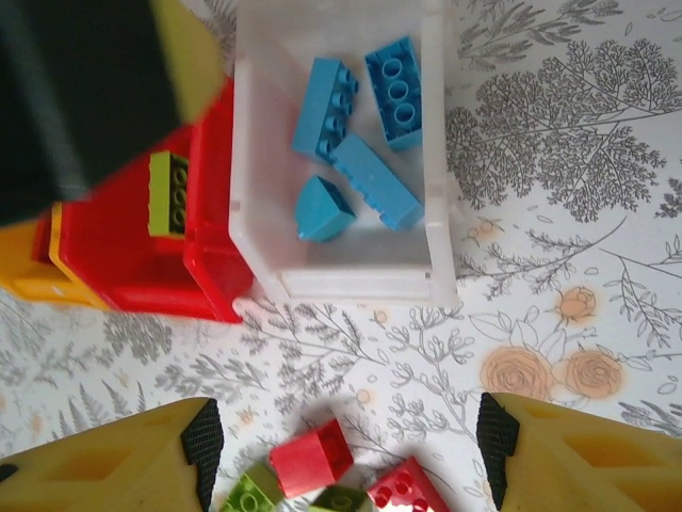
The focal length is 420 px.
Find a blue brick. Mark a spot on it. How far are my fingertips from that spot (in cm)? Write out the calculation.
Where the fingertips would meet: at (349, 414), depth ≈ 9.3 cm
Blue brick: at (333, 84), depth ≈ 26.8 cm
Ahead = object depth − fingertip depth = 26.8 − 9.3 = 17.5 cm
Right of the fingertips ≈ -0.8 cm
Down from the fingertips ≈ -14.6 cm
Total distance = √(ahead² + right² + down²) = √(17.5² + (-0.8)² + (-14.6)²) = 22.8 cm
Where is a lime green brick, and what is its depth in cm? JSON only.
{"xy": [257, 493], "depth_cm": 28.4}
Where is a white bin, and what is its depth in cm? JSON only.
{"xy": [292, 267], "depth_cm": 27.2}
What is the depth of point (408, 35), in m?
0.264
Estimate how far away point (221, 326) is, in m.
0.327
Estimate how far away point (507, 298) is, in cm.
25.1
